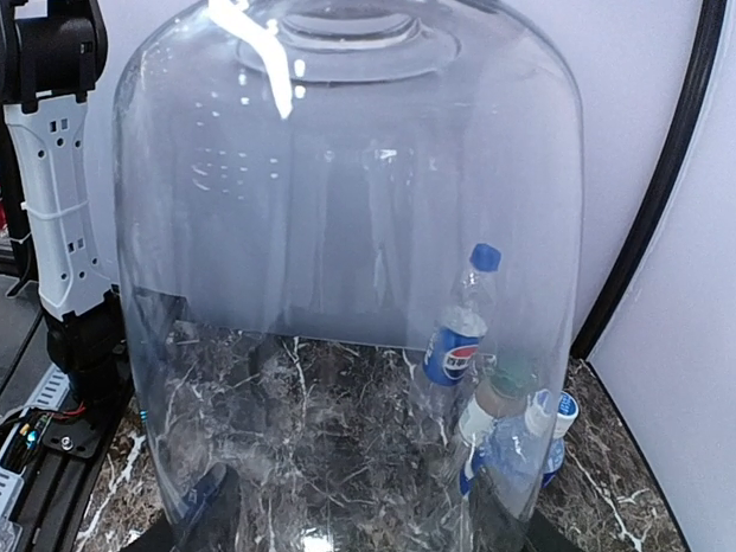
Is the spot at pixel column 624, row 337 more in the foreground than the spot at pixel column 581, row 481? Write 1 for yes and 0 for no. 0
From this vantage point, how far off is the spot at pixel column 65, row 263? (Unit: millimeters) about 292 mm
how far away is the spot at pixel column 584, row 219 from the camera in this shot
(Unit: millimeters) about 574 mm
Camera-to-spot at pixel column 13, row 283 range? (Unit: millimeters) about 503 mm
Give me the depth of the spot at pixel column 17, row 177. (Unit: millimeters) about 434 mm
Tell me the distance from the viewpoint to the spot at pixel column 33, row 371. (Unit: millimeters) about 388 mm
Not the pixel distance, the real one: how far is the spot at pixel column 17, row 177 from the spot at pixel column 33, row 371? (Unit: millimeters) about 291 mm
